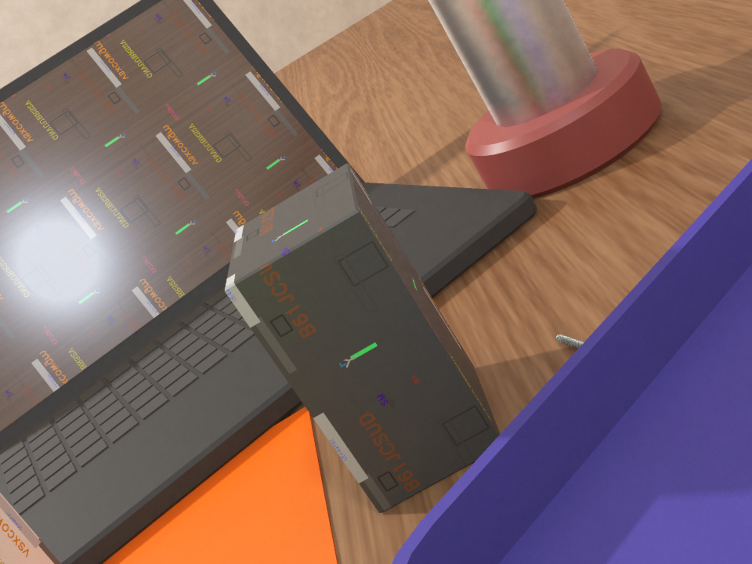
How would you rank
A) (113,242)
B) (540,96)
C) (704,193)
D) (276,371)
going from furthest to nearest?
1. (113,242)
2. (540,96)
3. (276,371)
4. (704,193)

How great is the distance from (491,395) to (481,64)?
0.208 meters

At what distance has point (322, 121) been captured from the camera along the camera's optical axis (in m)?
1.033

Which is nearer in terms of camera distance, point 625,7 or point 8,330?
point 8,330

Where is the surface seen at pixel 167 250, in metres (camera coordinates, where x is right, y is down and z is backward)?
(-0.135, -0.021, -0.661)

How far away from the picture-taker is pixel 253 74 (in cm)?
70.0

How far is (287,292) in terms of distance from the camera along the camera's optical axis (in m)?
0.325

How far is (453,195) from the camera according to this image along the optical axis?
0.564m

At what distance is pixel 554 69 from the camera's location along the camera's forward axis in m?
0.516

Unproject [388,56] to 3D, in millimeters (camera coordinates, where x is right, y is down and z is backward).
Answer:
(15, -254, -1148)

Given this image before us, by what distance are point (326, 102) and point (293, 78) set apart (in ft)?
1.034

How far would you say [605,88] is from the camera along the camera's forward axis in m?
0.508

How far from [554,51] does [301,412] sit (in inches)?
8.69

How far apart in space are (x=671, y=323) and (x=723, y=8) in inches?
14.64

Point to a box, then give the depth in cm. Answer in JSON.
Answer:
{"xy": [359, 339], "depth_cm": 33.3}

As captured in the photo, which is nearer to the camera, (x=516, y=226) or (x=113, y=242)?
(x=516, y=226)

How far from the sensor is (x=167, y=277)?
657mm

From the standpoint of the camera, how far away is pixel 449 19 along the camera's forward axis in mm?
519
